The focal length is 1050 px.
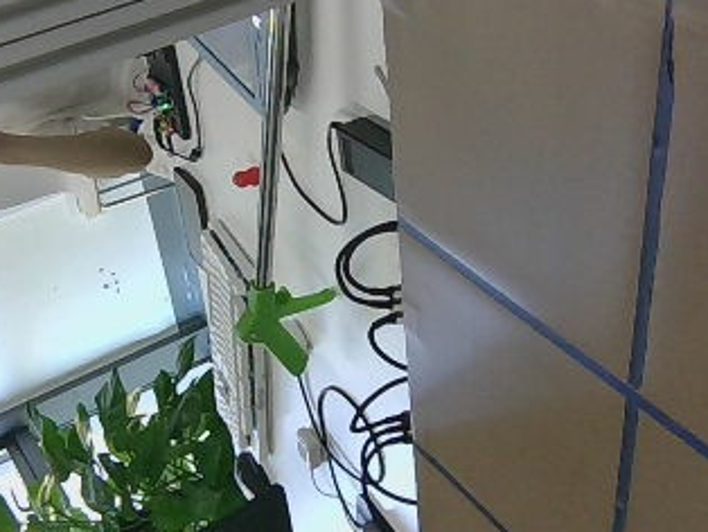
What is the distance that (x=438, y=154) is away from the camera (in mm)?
701

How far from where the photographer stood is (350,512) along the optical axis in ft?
4.488

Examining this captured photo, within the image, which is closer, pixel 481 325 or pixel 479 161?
pixel 479 161

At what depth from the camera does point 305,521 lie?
61.42 inches

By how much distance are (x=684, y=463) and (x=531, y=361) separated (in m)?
0.130

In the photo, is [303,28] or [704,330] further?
[303,28]

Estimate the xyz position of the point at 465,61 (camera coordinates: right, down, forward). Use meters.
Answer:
(0.067, -0.122, 0.632)

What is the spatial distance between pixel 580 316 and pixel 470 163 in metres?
0.119

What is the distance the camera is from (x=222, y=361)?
5.176 ft

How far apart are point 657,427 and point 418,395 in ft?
0.960

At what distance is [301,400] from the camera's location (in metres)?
1.381

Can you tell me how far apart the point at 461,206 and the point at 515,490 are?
237mm

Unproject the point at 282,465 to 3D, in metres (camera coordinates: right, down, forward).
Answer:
(-0.106, 0.298, 1.565)

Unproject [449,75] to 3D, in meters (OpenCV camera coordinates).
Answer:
(0.059, -0.118, 0.652)

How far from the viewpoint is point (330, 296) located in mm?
1146

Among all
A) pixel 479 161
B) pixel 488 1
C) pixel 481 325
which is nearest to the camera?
pixel 488 1

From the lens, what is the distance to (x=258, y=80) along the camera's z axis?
1.010 m

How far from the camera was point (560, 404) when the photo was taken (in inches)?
27.51

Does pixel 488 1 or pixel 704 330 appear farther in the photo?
pixel 488 1

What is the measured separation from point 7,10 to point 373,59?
0.400m

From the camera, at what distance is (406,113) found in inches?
28.07

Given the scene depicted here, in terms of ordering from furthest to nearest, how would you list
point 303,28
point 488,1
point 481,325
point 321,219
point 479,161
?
point 321,219 > point 303,28 > point 481,325 > point 479,161 > point 488,1

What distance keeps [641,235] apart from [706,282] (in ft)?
0.146
